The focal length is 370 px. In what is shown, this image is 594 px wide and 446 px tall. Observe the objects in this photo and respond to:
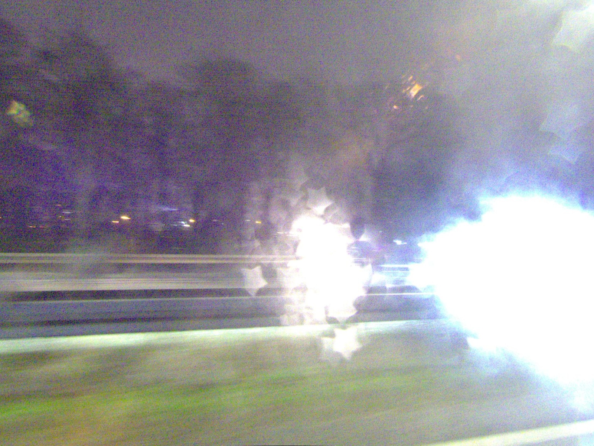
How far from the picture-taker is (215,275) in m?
12.7

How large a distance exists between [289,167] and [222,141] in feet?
11.4

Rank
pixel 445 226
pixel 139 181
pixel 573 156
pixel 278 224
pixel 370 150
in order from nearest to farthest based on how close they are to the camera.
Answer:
pixel 139 181 → pixel 278 224 → pixel 370 150 → pixel 573 156 → pixel 445 226

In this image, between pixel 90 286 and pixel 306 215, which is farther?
pixel 306 215

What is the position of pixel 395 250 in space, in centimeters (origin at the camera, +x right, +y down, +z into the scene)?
(324, 88, 1215)

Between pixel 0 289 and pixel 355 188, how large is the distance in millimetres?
15347

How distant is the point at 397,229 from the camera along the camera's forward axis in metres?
41.9

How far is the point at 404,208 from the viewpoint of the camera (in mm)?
36168

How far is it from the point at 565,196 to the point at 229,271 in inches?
1656

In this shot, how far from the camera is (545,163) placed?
4275cm

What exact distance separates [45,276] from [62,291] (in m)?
3.29

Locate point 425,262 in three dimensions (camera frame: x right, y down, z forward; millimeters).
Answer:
(4034, 1181, 11584)

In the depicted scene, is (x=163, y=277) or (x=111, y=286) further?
(x=163, y=277)

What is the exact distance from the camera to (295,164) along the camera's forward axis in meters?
18.5

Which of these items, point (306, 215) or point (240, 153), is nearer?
point (306, 215)

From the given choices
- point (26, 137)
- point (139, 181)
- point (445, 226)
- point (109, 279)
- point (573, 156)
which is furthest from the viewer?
point (445, 226)

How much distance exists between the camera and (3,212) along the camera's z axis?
24.4 metres

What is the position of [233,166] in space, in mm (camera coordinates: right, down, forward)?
(-3264, -2780, 18643)

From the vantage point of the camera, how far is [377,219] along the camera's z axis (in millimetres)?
36197

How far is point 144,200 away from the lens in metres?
22.0

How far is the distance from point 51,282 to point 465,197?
54011mm

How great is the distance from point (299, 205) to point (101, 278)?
9.82 m

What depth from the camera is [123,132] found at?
18.5 metres
